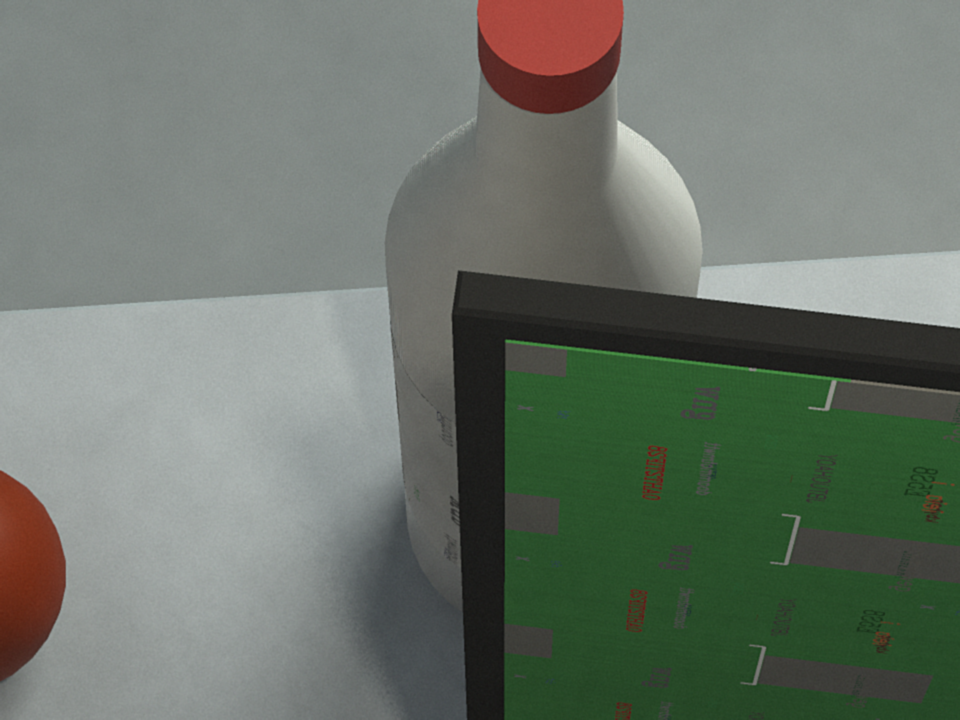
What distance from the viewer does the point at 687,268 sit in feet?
2.38

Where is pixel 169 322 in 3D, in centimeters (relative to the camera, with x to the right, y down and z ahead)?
(-9.4, -1.1, 93.1)

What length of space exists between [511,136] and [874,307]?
301mm

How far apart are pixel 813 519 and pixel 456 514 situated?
0.26 metres

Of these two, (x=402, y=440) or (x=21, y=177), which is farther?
(x=21, y=177)

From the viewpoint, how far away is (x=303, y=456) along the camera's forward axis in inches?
35.97

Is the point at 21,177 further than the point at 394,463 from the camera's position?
Yes

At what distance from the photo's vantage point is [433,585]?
0.90m

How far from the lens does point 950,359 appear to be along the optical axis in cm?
50.0

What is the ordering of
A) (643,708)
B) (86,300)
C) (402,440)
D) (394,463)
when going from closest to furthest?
(643,708) < (402,440) < (394,463) < (86,300)

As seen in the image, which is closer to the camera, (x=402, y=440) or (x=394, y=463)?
(x=402, y=440)

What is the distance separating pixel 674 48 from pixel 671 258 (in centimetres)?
129.6

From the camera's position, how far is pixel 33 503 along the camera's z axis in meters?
0.86

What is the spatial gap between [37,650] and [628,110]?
3.819ft

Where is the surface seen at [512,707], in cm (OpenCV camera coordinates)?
(0.8, 8.0, 71.0)

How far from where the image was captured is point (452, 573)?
2.847 feet

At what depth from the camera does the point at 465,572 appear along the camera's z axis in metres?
0.63

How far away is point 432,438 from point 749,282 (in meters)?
0.19

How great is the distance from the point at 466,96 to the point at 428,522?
45.62 inches

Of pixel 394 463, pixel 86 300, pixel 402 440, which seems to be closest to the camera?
pixel 402 440

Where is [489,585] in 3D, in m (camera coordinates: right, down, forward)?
(0.002, 0.046, 0.632)

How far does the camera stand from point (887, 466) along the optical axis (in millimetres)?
541

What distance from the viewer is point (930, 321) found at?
36.58 inches
